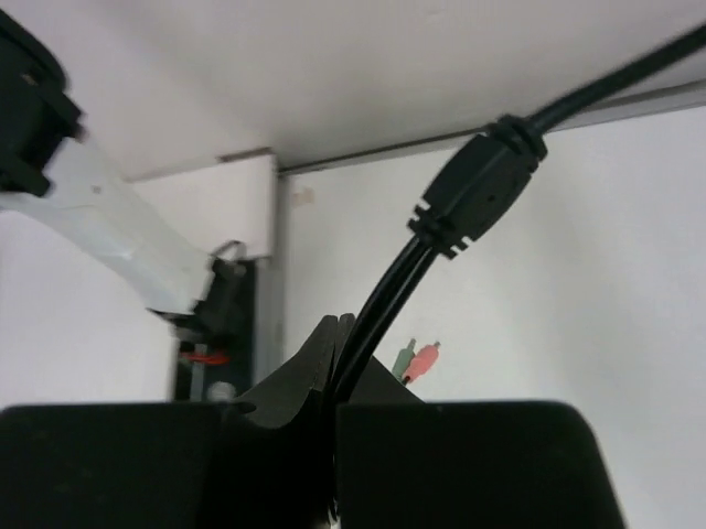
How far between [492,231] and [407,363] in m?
0.206

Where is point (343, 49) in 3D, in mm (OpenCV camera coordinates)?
(-15, -291, 577)

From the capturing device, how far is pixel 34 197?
27.7cm

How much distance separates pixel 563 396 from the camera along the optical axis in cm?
45.9

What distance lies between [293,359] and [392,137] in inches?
26.48

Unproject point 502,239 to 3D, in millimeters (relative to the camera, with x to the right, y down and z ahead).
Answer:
(189, -36, 560)

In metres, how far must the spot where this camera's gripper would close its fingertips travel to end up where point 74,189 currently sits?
0.251

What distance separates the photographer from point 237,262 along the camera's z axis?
61.7 cm

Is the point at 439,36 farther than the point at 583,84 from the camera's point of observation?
No

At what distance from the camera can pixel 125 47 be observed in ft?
1.767

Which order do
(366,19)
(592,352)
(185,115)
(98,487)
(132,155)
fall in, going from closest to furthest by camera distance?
(98,487) → (592,352) → (366,19) → (185,115) → (132,155)

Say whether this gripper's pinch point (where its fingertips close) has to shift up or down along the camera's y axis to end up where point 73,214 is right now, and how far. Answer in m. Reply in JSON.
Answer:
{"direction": "up", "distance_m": 0.056}

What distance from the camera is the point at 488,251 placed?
556mm

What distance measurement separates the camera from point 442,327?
521mm

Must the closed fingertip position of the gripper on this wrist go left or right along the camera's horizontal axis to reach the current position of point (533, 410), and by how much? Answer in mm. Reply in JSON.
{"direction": "right", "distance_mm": 19}

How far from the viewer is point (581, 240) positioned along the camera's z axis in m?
0.538

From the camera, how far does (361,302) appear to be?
55.5 centimetres

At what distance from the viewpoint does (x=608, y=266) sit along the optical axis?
516 millimetres

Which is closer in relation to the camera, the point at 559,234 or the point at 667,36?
the point at 559,234

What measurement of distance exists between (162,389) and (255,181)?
0.331 meters

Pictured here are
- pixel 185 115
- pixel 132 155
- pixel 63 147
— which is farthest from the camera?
pixel 132 155

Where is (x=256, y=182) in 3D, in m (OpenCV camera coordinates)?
(-0.154, -0.133, 0.681)

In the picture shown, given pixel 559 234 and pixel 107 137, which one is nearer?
pixel 559 234

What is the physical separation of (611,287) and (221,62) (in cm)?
56.4

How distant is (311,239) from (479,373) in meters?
0.285

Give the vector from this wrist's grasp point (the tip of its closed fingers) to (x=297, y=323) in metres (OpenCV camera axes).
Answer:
(-0.069, 0.052, 0.410)

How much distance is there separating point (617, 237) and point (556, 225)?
0.071m
